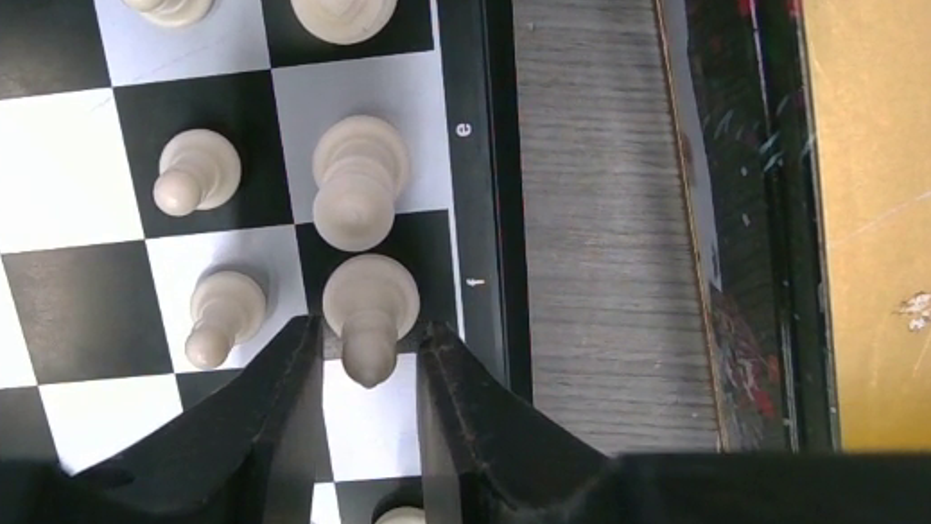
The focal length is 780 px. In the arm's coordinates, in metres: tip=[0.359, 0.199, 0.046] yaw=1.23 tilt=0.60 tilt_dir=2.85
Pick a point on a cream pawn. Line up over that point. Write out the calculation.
Cream pawn: pixel (226, 314)
Spot straight below the gripper: (364, 336)
Offset right in the picture ≈ -0.028 m
Offset up in the picture ≈ 0.003 m
Picture right, in the arm's axes = (cos(yaw), sin(yaw)) = (cos(1.23), sin(1.23)) = (0.334, 0.942)
Picture up, in the arm's axes = (-sin(yaw), cos(yaw)) = (-0.942, 0.334)
Move = offset right × picture right + offset up × picture up = -0.028 × (0.334, 0.942) + 0.003 × (-0.942, 0.334) = (-0.012, -0.025) m
Goal = tip + move = (0.359, 0.199) + (-0.012, -0.025) = (0.347, 0.174) m
Distance to move = √((-0.012)² + (-0.025)²) = 0.028 m
Lined up already (within 0.02 m)? 0.028 ≥ 0.02, so no
